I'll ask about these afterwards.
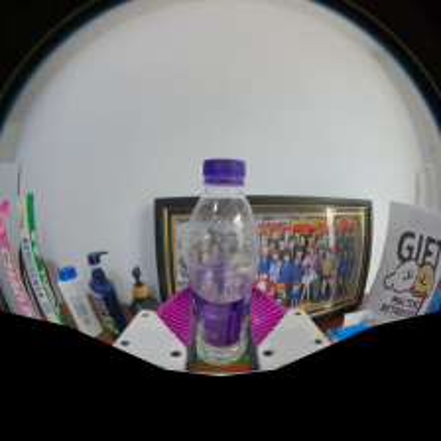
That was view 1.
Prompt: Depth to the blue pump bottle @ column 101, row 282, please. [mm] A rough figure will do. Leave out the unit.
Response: 285

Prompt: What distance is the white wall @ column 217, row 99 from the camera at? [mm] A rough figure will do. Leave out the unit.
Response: 394

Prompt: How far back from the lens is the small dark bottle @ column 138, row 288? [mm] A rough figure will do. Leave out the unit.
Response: 302

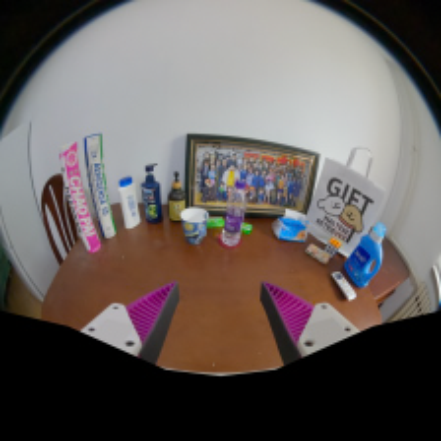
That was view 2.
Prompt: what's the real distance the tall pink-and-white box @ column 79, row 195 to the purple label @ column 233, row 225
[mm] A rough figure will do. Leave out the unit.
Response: 502

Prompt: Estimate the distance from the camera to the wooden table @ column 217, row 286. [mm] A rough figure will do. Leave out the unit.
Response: 458

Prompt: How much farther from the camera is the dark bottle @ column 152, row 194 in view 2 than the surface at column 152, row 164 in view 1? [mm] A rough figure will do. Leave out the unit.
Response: 183

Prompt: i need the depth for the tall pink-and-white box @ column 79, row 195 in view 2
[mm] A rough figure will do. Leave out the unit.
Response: 376

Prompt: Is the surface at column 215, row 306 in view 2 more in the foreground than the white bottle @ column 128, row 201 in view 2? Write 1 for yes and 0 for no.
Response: 1

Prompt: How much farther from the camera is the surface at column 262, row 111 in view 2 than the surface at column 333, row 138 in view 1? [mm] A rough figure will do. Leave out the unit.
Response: 210

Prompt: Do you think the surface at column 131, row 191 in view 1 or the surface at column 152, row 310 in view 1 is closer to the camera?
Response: surface at column 152, row 310 in view 1

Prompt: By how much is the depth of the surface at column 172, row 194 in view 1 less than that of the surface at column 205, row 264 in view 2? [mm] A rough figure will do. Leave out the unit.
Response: 98

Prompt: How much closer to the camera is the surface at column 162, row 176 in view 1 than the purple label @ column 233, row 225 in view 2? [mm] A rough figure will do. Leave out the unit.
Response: 133

